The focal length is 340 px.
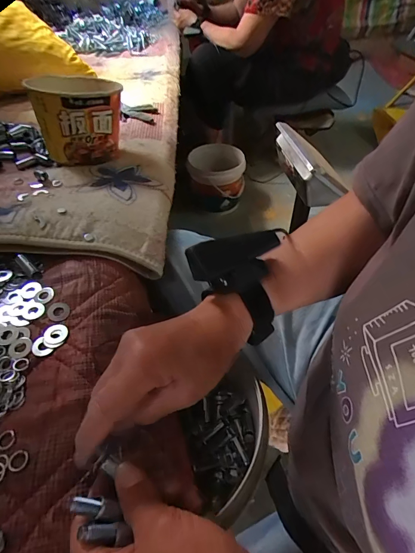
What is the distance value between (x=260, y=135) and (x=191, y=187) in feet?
1.454

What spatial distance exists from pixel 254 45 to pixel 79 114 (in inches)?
34.85

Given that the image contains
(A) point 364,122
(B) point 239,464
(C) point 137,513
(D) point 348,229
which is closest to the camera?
(C) point 137,513

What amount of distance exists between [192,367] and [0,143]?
62.2 cm

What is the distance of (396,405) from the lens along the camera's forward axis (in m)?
0.184

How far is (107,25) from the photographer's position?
3.822ft

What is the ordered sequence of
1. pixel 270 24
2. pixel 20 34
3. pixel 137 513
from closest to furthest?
pixel 137 513 < pixel 20 34 < pixel 270 24

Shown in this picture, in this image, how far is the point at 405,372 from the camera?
0.185 m

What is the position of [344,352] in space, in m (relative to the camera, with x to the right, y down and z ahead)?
(0.094, 0.052, 0.230)

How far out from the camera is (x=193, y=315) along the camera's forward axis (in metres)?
0.268

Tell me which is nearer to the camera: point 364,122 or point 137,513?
point 137,513

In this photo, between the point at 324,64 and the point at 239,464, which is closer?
the point at 239,464

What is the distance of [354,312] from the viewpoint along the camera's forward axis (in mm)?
229

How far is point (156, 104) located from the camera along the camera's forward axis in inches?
30.13

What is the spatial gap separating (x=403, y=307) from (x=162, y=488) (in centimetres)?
19.1

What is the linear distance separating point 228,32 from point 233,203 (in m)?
0.548

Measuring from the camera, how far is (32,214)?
1.334 feet

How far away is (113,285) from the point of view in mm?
379

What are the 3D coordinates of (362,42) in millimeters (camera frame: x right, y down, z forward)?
(997, -1505, 2178)

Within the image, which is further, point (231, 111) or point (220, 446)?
point (231, 111)

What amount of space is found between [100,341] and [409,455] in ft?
0.840

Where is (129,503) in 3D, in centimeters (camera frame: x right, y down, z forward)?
(-4.8, 14.1, 20.8)

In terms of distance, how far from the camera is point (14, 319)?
33.8 centimetres
